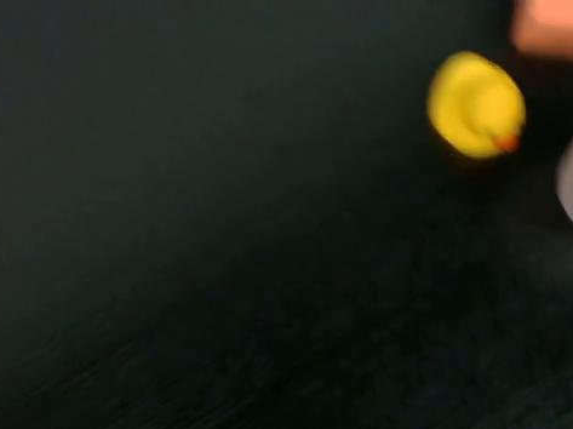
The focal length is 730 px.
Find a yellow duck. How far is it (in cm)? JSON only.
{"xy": [476, 108], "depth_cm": 41.2}
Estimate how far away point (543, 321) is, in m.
0.417
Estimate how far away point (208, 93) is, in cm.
44.2
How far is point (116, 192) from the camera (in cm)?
42.8
